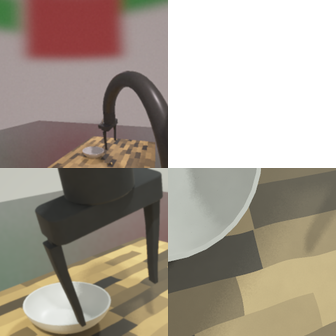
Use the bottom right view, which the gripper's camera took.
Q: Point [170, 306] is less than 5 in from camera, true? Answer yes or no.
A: No
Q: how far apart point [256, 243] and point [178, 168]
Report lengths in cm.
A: 8 cm
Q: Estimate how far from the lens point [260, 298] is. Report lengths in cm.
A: 22 cm
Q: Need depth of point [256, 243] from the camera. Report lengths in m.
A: 0.22 m
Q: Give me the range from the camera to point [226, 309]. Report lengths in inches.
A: 8 in
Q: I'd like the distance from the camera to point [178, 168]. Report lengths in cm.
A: 20 cm
